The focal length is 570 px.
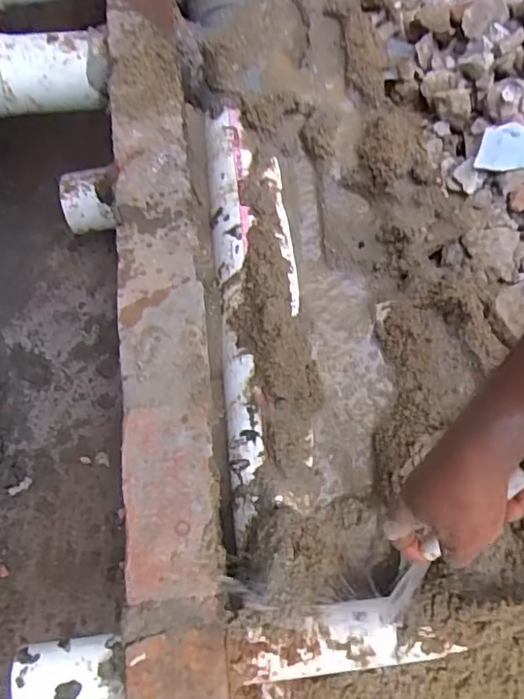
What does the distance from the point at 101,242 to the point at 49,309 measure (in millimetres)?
173

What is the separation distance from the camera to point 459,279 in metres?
0.727

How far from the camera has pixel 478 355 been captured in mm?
706

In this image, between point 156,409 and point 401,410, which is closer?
point 156,409

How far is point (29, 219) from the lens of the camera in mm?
1155

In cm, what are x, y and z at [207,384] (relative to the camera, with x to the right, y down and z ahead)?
(-6.0, 3.7, 62.1)

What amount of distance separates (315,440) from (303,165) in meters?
0.398

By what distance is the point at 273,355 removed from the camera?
2.224 feet

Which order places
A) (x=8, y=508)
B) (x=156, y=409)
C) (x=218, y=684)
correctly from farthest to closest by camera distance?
(x=8, y=508)
(x=156, y=409)
(x=218, y=684)

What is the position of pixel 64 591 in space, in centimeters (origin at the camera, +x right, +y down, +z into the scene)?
(-32.5, 39.4, 94.1)

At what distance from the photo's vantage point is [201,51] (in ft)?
2.759

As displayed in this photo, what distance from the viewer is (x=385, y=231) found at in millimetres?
770

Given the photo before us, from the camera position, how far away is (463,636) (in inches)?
22.22

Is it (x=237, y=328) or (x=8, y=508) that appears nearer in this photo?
(x=237, y=328)

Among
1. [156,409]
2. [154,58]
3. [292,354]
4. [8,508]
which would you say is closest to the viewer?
[156,409]

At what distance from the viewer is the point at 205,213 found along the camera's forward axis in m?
0.824

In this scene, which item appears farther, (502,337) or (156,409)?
(502,337)

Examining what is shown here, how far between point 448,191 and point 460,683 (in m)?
0.562

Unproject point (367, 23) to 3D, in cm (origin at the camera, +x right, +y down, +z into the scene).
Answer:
(15.9, -49.2, 85.2)

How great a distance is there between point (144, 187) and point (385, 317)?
0.343 metres

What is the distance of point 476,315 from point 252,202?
316 millimetres

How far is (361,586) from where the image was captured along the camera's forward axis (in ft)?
2.070

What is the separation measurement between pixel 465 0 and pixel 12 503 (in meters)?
1.078
